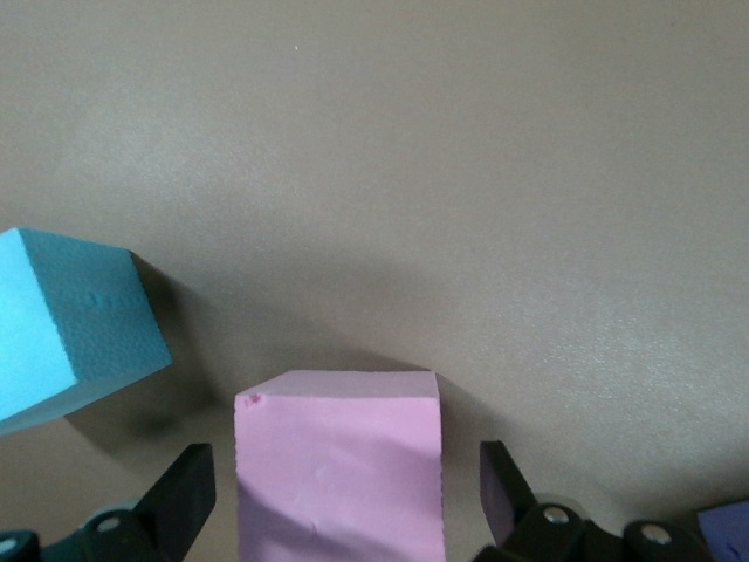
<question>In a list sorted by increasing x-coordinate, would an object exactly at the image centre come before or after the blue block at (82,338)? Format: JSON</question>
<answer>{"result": "after"}</answer>
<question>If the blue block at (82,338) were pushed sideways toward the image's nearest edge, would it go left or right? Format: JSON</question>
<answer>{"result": "left"}</answer>
